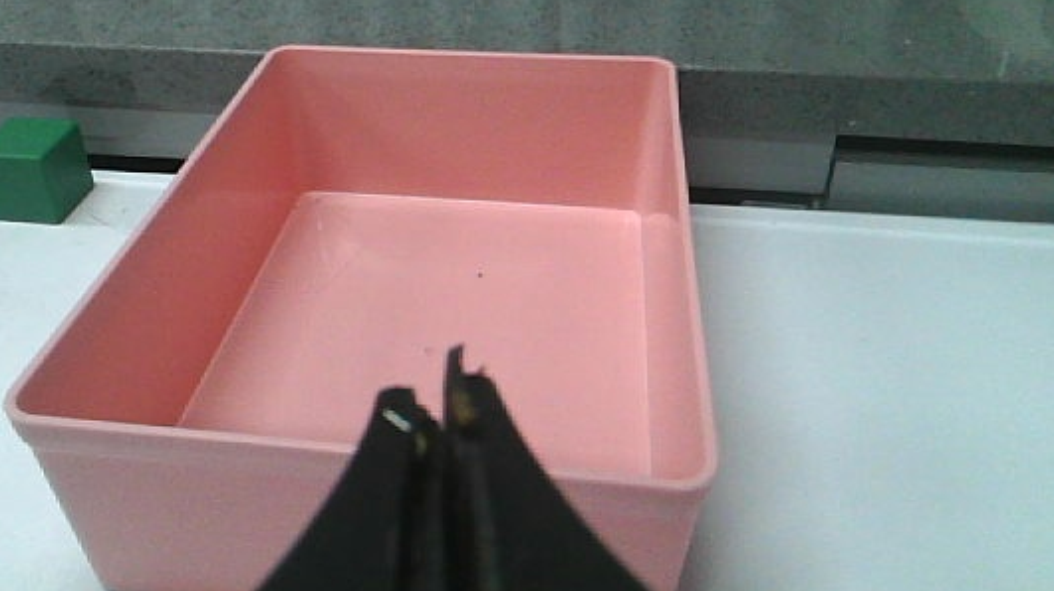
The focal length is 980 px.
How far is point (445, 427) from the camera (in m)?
0.101
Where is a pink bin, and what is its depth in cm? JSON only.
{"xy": [384, 205], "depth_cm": 61.5}
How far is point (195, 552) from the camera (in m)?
0.358
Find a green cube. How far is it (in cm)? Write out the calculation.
Pixel: (32, 165)
Edge pixels: (17, 117), (47, 224)
Apparent size = √((47 - 17)² + (224 - 117)²) = 111 px
Physical size ≈ 7.4 cm
Depth = focal length · physical size / apparent size = 980 · 7.4 / 111 = 65.3 cm
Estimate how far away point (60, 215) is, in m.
0.620
